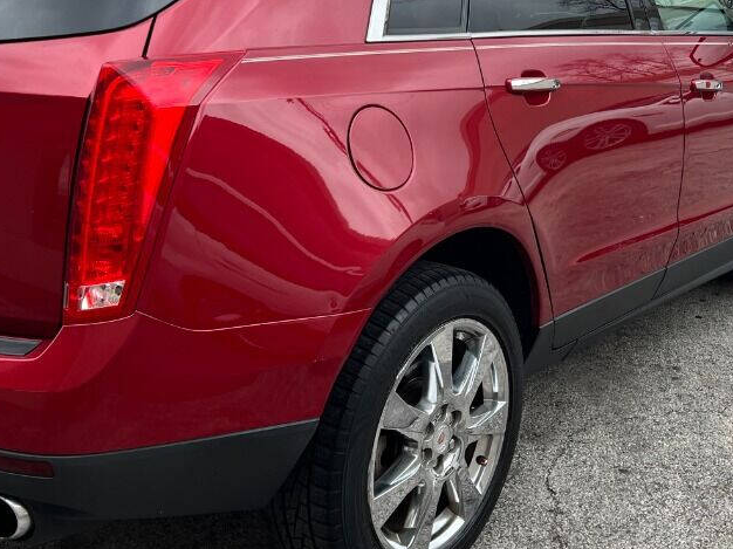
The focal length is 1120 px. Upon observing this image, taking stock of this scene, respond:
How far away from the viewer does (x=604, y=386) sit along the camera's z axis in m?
3.91

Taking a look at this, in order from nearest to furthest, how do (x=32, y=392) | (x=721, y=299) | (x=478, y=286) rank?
(x=32, y=392) < (x=478, y=286) < (x=721, y=299)

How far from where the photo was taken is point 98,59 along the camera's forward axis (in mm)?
2077

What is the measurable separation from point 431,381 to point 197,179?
81cm

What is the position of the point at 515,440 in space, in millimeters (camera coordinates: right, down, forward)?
(390, 432, 2956)

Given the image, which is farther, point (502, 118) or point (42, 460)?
point (502, 118)

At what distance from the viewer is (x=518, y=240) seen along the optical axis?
2.78m

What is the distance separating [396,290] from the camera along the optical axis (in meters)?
2.46

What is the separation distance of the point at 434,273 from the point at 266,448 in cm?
57

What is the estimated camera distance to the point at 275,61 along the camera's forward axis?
2.21 metres

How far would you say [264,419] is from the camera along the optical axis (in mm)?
2248

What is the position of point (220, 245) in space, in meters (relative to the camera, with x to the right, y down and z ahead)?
(-0.27, -0.06, 2.10)

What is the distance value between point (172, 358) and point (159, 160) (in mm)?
370

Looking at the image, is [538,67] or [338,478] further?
[538,67]

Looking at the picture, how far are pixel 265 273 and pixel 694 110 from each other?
190 cm

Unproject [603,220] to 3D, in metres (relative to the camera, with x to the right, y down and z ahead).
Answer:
(0.67, -0.15, 3.13)

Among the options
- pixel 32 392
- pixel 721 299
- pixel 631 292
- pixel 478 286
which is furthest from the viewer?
pixel 721 299

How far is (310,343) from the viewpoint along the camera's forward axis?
7.39ft

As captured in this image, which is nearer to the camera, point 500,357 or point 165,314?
point 165,314

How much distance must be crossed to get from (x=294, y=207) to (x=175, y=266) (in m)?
0.26

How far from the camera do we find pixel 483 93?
8.61 feet

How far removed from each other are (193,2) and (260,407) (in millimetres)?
803

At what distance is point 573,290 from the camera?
3099 mm
